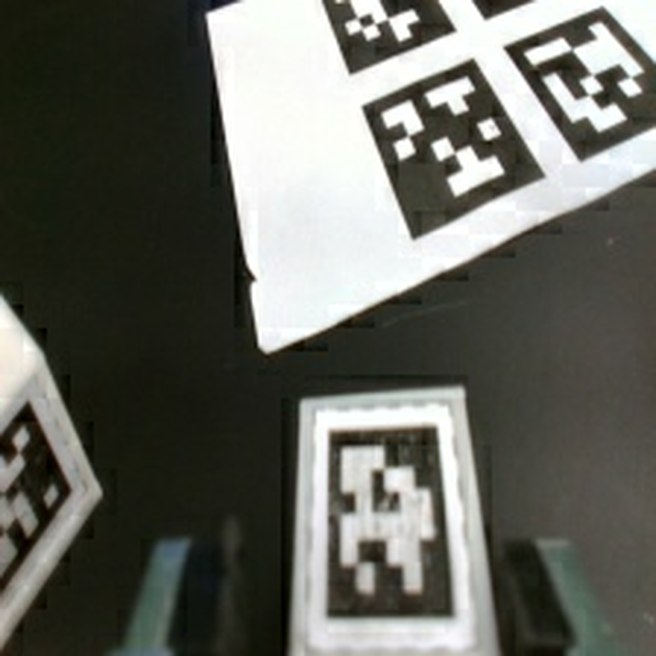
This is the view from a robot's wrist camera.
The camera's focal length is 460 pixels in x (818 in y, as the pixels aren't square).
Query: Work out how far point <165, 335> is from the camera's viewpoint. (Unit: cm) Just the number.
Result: 13.8
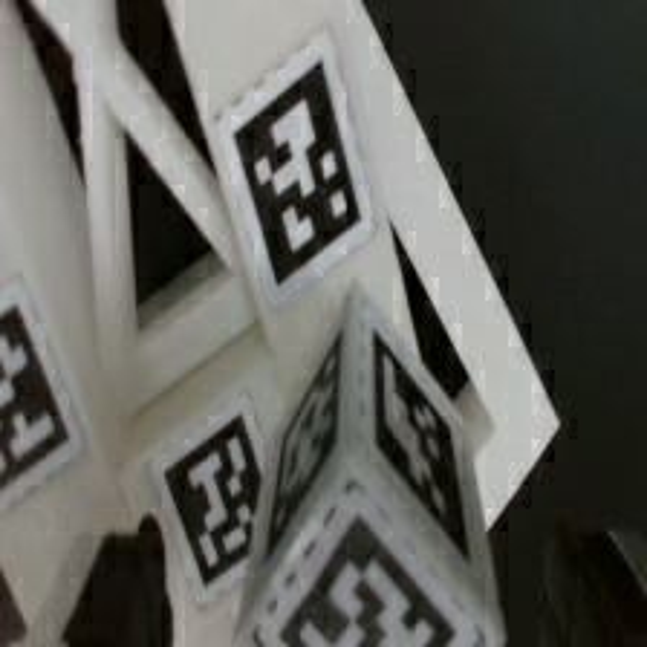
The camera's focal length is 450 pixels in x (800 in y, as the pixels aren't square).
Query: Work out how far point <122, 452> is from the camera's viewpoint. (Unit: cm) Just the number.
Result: 10.7
